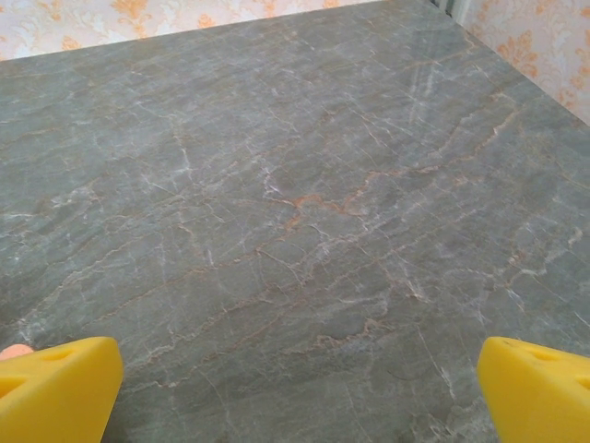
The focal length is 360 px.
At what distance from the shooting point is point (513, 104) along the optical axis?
0.265 m

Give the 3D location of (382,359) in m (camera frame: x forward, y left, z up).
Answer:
(0.155, -0.036, -0.061)

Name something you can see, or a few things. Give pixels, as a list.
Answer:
- orange sheet (12, 352)

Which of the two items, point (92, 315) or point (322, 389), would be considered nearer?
point (322, 389)

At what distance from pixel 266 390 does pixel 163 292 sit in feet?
0.236

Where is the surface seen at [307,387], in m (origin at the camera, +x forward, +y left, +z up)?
(0.149, -0.004, -0.070)

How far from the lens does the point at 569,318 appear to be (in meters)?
0.162

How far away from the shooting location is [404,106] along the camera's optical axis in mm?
270

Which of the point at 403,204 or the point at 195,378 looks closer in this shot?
the point at 195,378

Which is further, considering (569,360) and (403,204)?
(403,204)

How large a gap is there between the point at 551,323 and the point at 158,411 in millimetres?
176

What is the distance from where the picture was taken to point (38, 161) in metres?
0.248

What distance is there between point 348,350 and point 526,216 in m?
0.128

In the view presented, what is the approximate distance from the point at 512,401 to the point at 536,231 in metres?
0.143

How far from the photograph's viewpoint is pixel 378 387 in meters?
0.148

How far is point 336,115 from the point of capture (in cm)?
26.6

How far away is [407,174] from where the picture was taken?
0.736 feet

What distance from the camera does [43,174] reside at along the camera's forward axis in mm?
240
